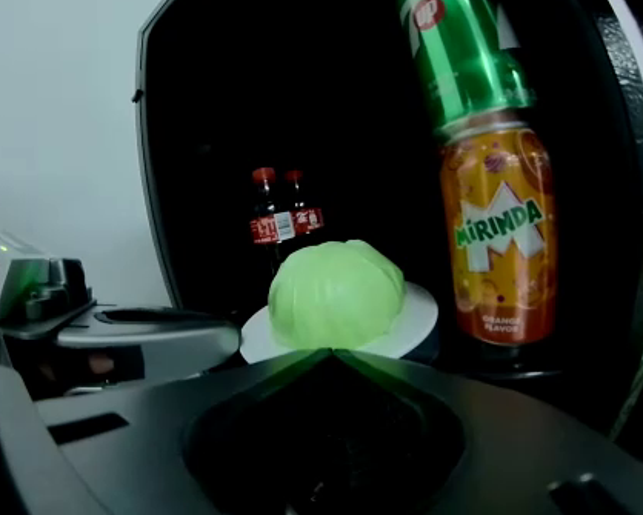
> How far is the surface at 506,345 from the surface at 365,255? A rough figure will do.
4 in
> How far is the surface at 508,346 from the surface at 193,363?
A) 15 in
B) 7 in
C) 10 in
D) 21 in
B
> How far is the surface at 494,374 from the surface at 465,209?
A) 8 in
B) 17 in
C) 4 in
C
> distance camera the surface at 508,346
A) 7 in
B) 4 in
B
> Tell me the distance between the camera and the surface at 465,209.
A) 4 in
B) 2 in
A
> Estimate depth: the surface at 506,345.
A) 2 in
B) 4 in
B
